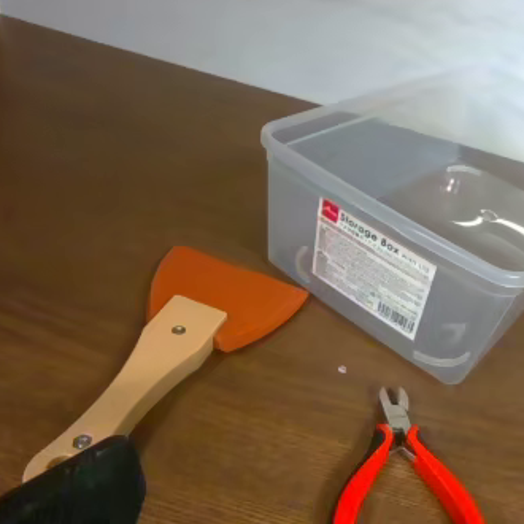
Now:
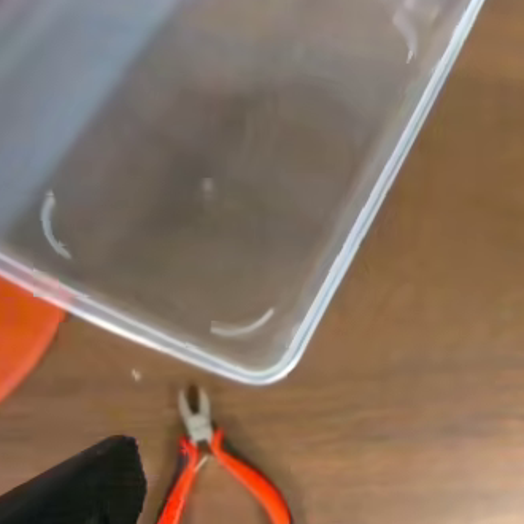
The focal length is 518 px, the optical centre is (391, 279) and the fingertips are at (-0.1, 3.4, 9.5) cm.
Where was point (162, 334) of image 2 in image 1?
[434, 233]
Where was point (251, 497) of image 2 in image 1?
[443, 504]
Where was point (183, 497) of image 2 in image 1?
[373, 474]
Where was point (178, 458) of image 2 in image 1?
[371, 441]
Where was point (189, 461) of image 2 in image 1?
[385, 442]
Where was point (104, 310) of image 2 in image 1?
[396, 214]
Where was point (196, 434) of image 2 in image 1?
[393, 421]
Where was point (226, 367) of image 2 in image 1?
[479, 268]
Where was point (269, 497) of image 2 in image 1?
[465, 504]
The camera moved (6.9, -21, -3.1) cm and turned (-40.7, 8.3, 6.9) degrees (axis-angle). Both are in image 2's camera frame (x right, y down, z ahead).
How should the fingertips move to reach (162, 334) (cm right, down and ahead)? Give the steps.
In image 1: (434, 233)
Lens distortion: small
Without the rotation = (434, 233) rotated by (40.7, -8.3, -6.9) degrees = (319, -255)
Shift in y = -255 - 334 = -589 px
Pixels from centre = -255 - 279 = -534 px
Depth = (focal length × move down - pixels from centre × move ahead) / shift = (518 × (-21) - (-534) × (-3.1)) / (-589) = (-10878 - 1655.4) / (-589) = -12533.4 / (-589) = 21.3 cm
Right of the camera = (x - centre x) × depth / focal length = (162 - 391) × 21.3 / 518 = -9.4 cm
Down from the camera = (y - centre y) × depth / focal length = (334 - 279) × 21.3 / 518 = 2.3 cm
From the fingertips = (right, down, depth) - fingertips = (-9.4, 2.3, 21.3) - (-0.1, 3.4, 9.5) = (-9.3, -1.1, 11.8) cm
Between the fingers? no
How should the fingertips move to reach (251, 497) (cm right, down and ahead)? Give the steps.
In image 1: (443, 504)
Lens distortion: small
Without the rotation = (443, 504) rotated by (40.7, -8.3, -6.9) degrees = (367, 116)
Shift in y = 116 - 497 = -381 px
Pixels from centre = 116 - 279 = -163 px
Depth = (focal length × move down - pixels from centre × move ahead) / shift = (518 × (-21) - (-163) × (-3.1)) / (-381) = (-10878 - 505.3) / (-381) = -11383.3 / (-381) = 29.9 cm
Right of the camera = (x - centre x) × depth / focal length = (251 - 391) × 29.9 / 518 = -8.1 cm
Down from the camera = (y - centre y) × depth / focal length = (497 - 279) × 29.9 / 518 = 12.6 cm
From the fingertips = (right, down, depth) - fingertips = (-8.1, 12.6, 29.9) - (-0.1, 3.4, 9.5) = (-8.0, 9.2, 20.4) cm
Between the fingers? no
